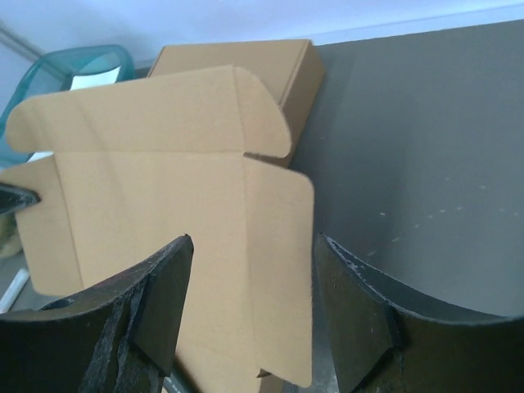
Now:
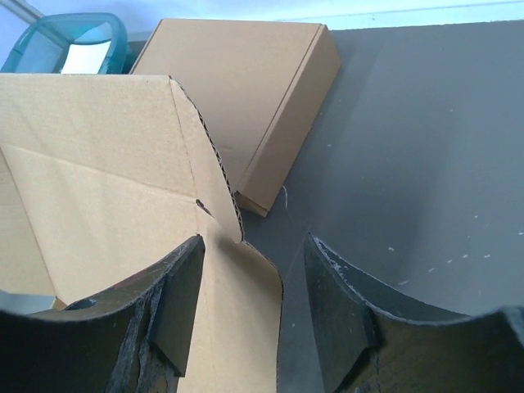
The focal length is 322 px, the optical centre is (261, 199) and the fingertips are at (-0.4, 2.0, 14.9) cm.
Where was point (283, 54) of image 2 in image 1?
[277, 65]
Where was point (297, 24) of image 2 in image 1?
[286, 41]
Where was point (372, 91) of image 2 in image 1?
[352, 91]
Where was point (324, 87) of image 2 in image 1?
[313, 90]
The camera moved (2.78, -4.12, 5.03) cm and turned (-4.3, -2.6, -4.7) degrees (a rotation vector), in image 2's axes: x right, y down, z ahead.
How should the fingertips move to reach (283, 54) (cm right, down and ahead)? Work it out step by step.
In image 1: (277, 65)
Lens distortion: small
Without the rotation = (277, 65) rotated by (4.3, 2.6, 4.7) degrees = (305, 38)
Parallax in x = 305 - 283 = 22 px
Pixels from centre = 305 - 261 = 44 px
Depth = (focal length · move right - pixels from centre · move ahead) / parallax = (322 · 2.78 - 44 · 5.03) / 22 = (895.16 - 221.32) / 22 = 673.84 / 22 = 30.6 cm
Right of the camera = (x - centre x) · depth / focal length = (283 - 261) · 30.6 / 322 = 2.1 cm
Down from the camera = (y - centre y) · depth / focal length = (54 - 199) · 30.6 / 322 = -13.8 cm
From the fingertips = (right, down, depth) - fingertips = (2.1, -13.8, 30.6) - (-0.4, 2.0, 14.9) = (2.5, -15.8, 15.7) cm
If I closed now, would that point be between the fingertips? no
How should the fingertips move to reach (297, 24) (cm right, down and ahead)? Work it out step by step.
In image 1: (286, 41)
Lens distortion: small
Without the rotation = (286, 41) rotated by (4.3, 2.6, 4.7) degrees = (317, 12)
Parallax in x = 317 - 297 = 20 px
Pixels from centre = 317 - 261 = 56 px
Depth = (focal length · move right - pixels from centre · move ahead) / parallax = (322 · 2.78 - 56 · 5.03) / 20 = (895.16 - 281.68) / 20 = 613.48 / 20 = 30.7 cm
Right of the camera ≈ 3.4 cm
Down from the camera ≈ -16.9 cm
From the fingertips = (right, down, depth) - fingertips = (3.4, -16.9, 30.7) - (-0.4, 2.0, 14.9) = (3.8, -18.9, 15.8) cm
If I closed now, would that point be between the fingertips? no
